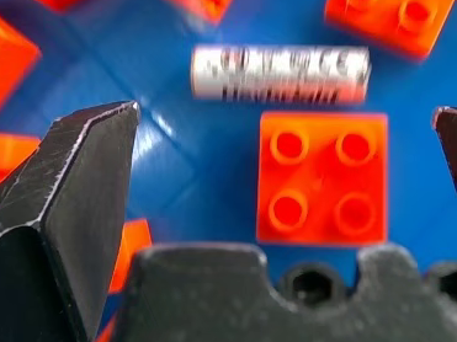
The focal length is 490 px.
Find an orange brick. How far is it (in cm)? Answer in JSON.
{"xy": [324, 176], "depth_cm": 11.7}
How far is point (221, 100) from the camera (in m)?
0.136
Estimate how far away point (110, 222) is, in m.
0.084
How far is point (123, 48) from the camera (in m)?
0.143
